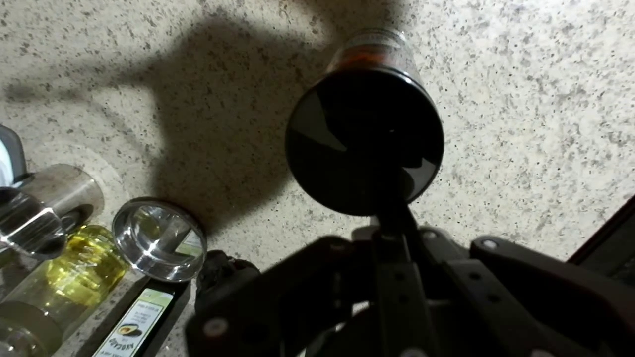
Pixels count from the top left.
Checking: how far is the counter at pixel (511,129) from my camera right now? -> approximately 14.8 inches
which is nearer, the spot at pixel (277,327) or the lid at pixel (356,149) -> the spot at pixel (277,327)
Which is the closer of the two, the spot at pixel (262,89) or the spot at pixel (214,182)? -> the spot at pixel (262,89)
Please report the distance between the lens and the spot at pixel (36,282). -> approximately 17.3 inches
